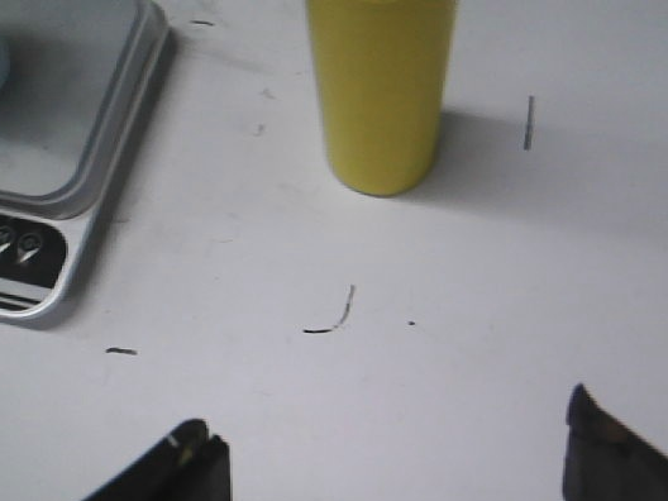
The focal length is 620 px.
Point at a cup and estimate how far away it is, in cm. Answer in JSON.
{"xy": [380, 51], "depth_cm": 24.9}
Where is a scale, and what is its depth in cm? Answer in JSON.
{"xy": [85, 56], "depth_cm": 33.4}
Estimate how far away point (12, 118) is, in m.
0.319
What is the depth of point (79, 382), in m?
0.310
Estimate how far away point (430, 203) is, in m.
0.354
